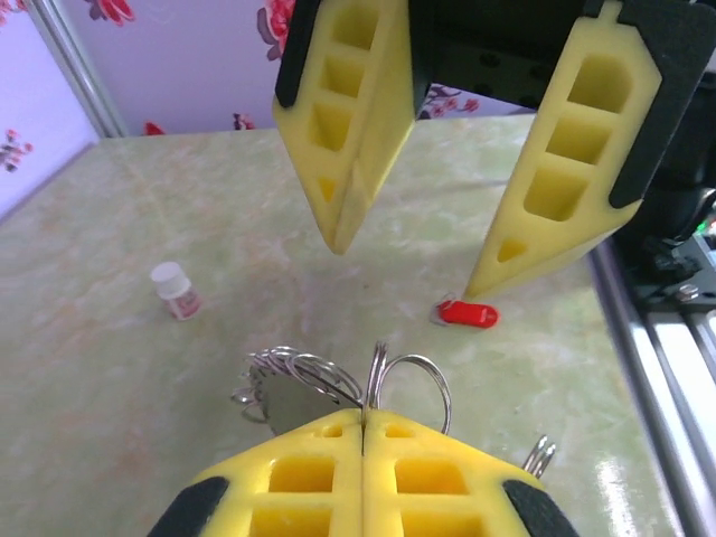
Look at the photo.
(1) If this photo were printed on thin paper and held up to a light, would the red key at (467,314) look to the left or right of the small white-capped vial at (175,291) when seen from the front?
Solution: right
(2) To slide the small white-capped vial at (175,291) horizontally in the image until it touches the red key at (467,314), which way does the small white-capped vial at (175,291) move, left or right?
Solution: right
